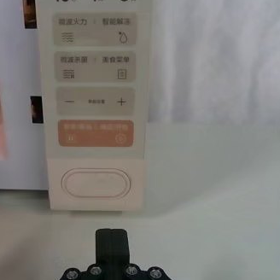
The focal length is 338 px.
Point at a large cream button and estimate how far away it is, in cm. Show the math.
Position in the image: (95, 184)
Endpoints: (61, 183), (130, 183)
Size in pixels = 130 - 61 = 69 px
Actual size ≈ 5.7 cm
Depth = focal length · actual size / size in pixels = 338 · 5.7 / 69 = 27.9 cm
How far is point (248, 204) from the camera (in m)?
0.323
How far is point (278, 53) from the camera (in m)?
0.528
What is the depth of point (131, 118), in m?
0.257
